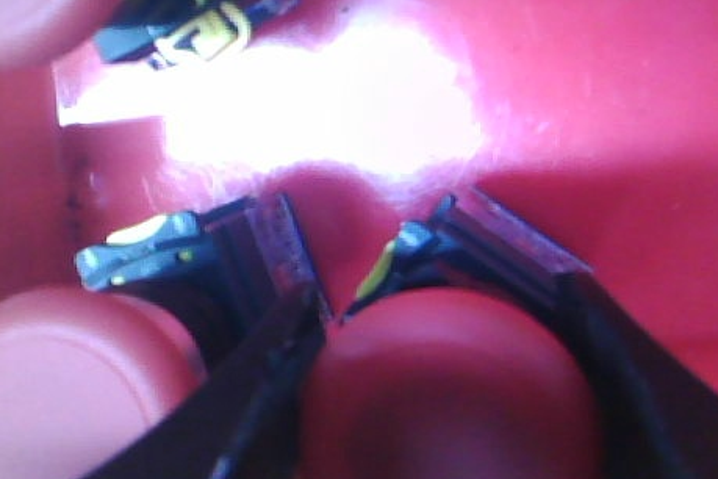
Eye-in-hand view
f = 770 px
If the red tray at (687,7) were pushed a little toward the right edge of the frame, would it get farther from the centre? yes
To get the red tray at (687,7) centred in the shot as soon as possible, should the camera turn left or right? right
